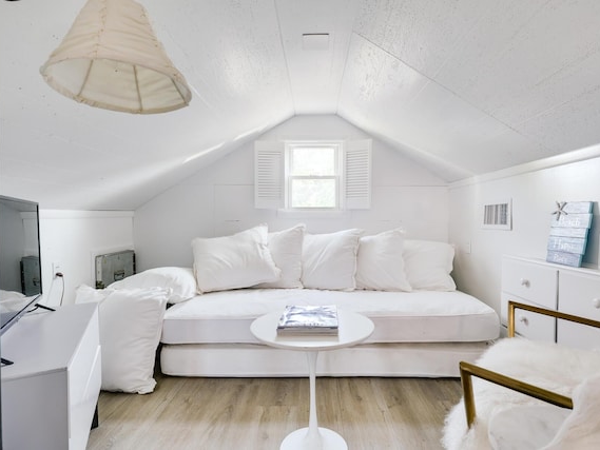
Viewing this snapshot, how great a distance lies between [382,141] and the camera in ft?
11.3

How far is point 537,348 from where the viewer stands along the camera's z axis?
1.36 metres

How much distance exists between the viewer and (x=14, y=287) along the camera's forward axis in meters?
1.47

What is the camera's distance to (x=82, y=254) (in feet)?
8.92

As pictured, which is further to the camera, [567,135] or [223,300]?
[223,300]

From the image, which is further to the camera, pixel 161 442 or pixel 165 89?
pixel 161 442

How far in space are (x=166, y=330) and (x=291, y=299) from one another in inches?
34.1

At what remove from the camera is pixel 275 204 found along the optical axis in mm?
3484

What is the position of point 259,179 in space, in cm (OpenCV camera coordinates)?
(-39, -45, 349)

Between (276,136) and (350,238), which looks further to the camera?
(276,136)

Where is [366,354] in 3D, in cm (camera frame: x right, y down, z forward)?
(45, 87, 235)

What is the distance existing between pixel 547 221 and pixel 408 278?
1151 millimetres

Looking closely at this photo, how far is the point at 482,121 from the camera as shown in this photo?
1978mm

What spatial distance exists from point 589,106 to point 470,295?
1.83 m

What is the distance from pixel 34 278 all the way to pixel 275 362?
4.73 feet

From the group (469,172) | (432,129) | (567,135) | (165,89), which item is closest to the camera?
(165,89)

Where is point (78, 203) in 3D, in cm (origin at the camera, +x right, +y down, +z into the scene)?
(-159, -15, 257)

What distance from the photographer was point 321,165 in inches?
142

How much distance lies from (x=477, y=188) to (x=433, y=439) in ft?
6.51

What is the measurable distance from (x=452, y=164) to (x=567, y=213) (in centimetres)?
115

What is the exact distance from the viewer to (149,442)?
69.3 inches

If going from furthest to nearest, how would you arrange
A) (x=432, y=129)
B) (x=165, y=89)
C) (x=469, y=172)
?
(x=469, y=172), (x=432, y=129), (x=165, y=89)

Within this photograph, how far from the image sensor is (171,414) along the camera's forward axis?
199 cm
